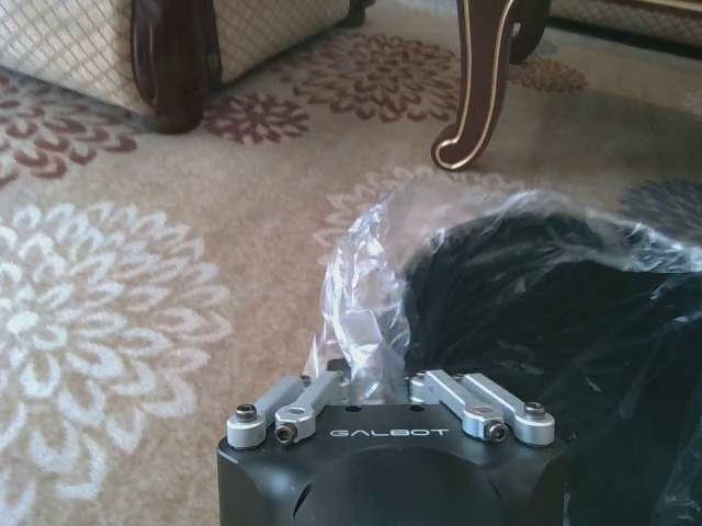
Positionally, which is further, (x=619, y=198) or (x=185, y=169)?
(x=619, y=198)

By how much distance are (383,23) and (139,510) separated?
1.48 m

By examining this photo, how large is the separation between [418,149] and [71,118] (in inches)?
25.81

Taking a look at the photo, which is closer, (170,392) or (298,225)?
(170,392)

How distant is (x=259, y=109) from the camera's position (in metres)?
0.90

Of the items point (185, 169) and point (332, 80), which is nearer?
point (185, 169)

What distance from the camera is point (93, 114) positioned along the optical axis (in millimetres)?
819

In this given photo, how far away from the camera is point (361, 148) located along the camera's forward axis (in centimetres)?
82.5

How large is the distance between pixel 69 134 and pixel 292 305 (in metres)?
0.56

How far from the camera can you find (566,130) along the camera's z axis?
970mm

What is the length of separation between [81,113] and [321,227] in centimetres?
55.4

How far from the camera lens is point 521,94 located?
1.09 m

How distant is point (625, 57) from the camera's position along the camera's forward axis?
55.58 inches

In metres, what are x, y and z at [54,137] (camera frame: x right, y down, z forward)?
(-0.523, -0.232, 0.751)

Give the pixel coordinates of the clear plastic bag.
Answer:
(368,292)

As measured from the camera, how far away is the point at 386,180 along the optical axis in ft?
2.48

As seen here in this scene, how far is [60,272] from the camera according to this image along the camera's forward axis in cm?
53.8

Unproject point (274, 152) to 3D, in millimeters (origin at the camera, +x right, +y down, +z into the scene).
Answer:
(-141, -212, 783)
